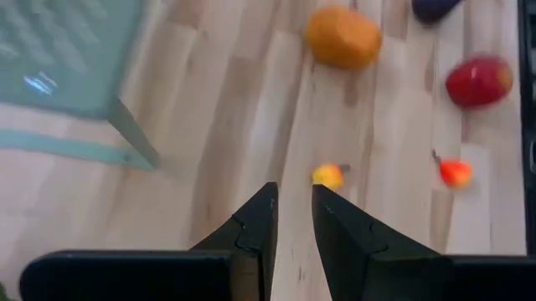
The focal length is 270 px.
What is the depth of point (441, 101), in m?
0.36
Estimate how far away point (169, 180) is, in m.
0.27
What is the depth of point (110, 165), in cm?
26.5
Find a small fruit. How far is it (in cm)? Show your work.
Location: (481, 79)
Edge pixels: (471, 58), (487, 104)
Apparent span = √((487 - 471)² + (104 - 58)²) = 49 px
Real span ≈ 5.9 cm
Depth = focal length × real span / apparent span = 270 × 5.9 / 49 = 32.5 cm
